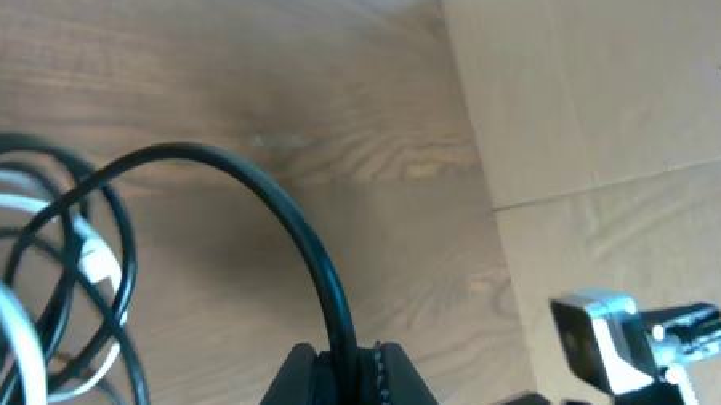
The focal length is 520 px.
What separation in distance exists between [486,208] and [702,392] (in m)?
0.381

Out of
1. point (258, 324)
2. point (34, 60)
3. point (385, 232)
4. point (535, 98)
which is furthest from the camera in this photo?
point (535, 98)

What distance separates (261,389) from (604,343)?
0.282 meters

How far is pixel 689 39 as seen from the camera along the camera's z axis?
710 mm

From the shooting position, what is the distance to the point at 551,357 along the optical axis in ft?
2.747

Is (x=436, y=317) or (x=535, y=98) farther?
(x=535, y=98)

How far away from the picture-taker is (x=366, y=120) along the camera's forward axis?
64.9cm

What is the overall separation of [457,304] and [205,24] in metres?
0.483

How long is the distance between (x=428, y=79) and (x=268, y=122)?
0.396 metres

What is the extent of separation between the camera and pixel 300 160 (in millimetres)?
527

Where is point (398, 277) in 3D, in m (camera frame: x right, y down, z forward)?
(0.043, 0.088, 0.622)

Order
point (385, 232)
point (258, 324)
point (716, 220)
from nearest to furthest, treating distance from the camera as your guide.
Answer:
point (258, 324), point (385, 232), point (716, 220)

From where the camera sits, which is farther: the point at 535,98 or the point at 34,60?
the point at 535,98

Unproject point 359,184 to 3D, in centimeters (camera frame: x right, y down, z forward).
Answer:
(-0.2, -2.1, 60.3)

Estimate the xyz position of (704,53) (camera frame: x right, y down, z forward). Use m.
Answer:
(0.456, -0.199, 0.701)

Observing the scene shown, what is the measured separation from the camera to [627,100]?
0.758 meters

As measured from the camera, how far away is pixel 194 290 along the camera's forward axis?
394mm

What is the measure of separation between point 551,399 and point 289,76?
25.93 inches

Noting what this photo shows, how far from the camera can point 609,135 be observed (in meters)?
0.773

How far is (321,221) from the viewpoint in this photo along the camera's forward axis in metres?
0.533

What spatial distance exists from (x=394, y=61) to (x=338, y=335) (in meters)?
0.700

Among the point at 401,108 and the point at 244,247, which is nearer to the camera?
the point at 244,247

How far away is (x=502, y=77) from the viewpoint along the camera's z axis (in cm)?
86.2
